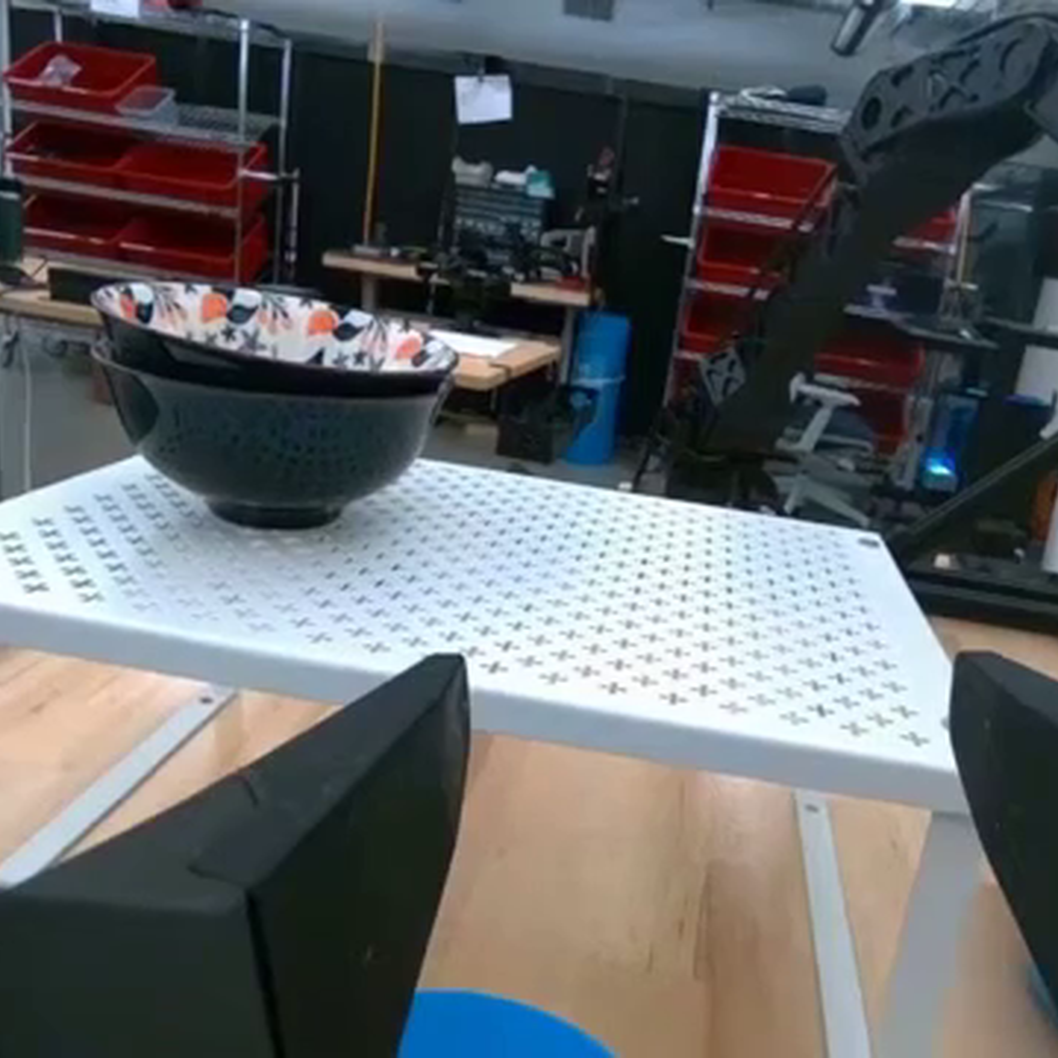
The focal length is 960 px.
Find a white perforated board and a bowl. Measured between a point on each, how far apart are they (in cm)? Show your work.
White perforated board: at (680, 633), depth ≈ 29.1 cm
Bowl: at (277, 454), depth ≈ 29.9 cm
Offset in the image plane ≈ 13.8 cm
Depth offset = 29.9 - 29.1 = 0.8 cm
Straight-line distance = sqrt(offset in the image plane^2 + depth offset^2) = sqrt(13.8^2 + 0.8^2) = 13.8 cm
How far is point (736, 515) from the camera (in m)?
0.42
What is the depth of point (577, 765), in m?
0.47
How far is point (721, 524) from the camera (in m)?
0.41
